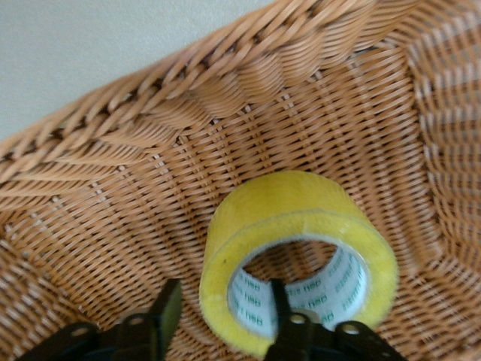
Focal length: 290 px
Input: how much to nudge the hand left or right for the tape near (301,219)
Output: Right: 39 millimetres
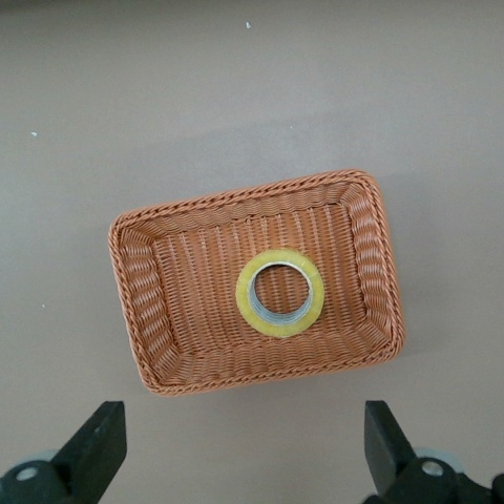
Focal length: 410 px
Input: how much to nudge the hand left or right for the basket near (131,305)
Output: Left: 166 millimetres
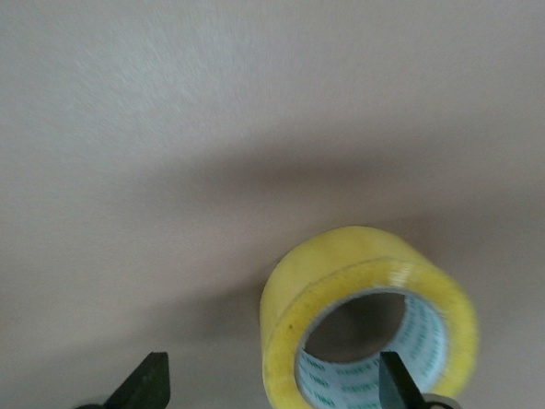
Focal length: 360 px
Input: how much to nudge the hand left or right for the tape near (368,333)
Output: Right: 54 millimetres
